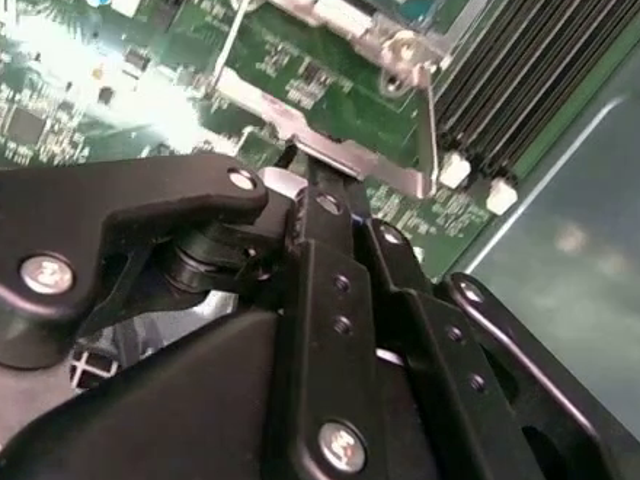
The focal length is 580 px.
The picture puts the thin metal lever rod located at 243,8 at a depth of 17.0 centimeters.
The spot at pixel 172,146 is at a depth of 19.5 centimeters.
In the real scene, the spot at pixel 527,237 and the thin metal lever rod located at 243,8 are separated by 12.3 centimeters, point to point.
From where the picture was taken, the spot at pixel 527,237 is about 20.5 centimeters away.
Between the spot at pixel 176,300 and the spot at pixel 42,127, the greater distance from the camera belongs to the spot at pixel 42,127.
Seen from the camera, of the spot at pixel 345,153 and the spot at pixel 521,461 the further one is the spot at pixel 345,153.
Taking depth into account, the spot at pixel 345,153 and the spot at pixel 176,300 are 6.9 centimeters apart.
